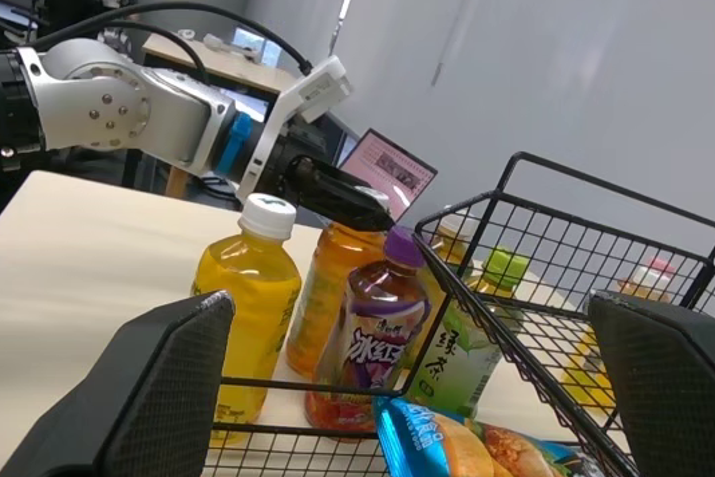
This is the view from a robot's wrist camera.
Width of the white cap @ (268, 216) please. In millimetres, please. 28 mm
Nearer to camera: the white cap @ (268, 216), or the yellow bottle @ (346, 248)? the white cap
